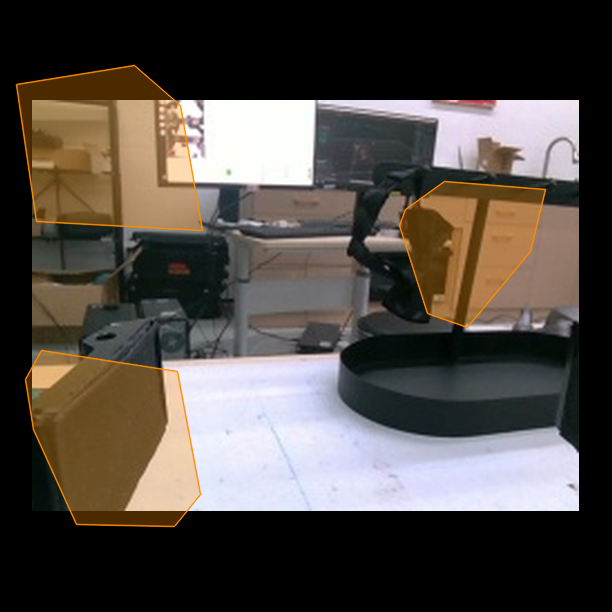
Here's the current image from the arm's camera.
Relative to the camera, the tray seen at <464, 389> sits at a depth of 0.45 m.
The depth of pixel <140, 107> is 2.85 m.
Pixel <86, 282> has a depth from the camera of 2.51 m.
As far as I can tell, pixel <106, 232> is 2.76 m from the camera.
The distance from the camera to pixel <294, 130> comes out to 1.83 m.
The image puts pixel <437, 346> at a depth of 0.50 m.
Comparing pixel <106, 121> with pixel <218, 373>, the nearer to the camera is pixel <218, 373>.
